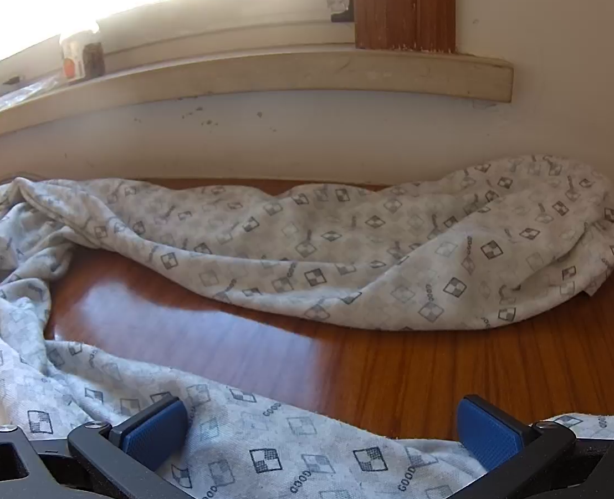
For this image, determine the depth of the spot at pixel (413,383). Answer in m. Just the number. 0.168
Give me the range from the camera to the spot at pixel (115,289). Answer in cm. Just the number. 24.4
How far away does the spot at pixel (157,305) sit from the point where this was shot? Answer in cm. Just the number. 22.8
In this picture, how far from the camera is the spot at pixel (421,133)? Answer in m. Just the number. 0.336
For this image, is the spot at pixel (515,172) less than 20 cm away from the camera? no
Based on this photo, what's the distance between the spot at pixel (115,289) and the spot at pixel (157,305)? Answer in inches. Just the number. 1.5
